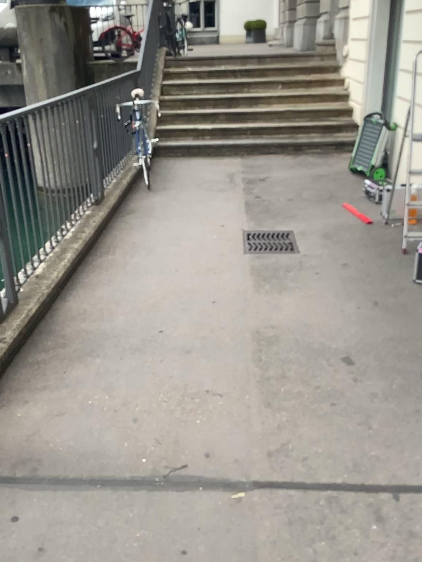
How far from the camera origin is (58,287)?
383 centimetres

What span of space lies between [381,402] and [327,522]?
0.77 meters

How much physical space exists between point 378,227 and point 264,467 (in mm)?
3175

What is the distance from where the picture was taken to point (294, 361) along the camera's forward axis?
114 inches

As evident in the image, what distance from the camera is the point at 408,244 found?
4.30 meters

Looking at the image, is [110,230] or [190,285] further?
[110,230]

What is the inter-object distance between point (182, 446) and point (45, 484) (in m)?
0.54

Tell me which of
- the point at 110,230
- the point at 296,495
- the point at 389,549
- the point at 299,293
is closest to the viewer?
the point at 389,549

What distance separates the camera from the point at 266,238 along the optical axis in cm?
463

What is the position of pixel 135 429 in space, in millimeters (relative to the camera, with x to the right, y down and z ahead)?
(-315, 621, 2407)

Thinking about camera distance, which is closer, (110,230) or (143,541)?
(143,541)

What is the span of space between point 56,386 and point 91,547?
3.26 ft

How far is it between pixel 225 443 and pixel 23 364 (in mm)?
1184

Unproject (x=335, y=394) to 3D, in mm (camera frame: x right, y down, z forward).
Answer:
(561, 513, 2639)

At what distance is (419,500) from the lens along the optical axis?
203cm

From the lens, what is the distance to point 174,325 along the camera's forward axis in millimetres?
3279

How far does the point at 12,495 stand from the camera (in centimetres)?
206

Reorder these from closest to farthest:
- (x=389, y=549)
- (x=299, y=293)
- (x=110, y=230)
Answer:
(x=389, y=549) < (x=299, y=293) < (x=110, y=230)

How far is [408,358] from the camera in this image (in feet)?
9.57

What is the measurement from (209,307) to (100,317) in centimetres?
66

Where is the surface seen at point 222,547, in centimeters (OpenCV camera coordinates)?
(4, 85, 186)

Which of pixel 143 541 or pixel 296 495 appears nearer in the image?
pixel 143 541

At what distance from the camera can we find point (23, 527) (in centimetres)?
193
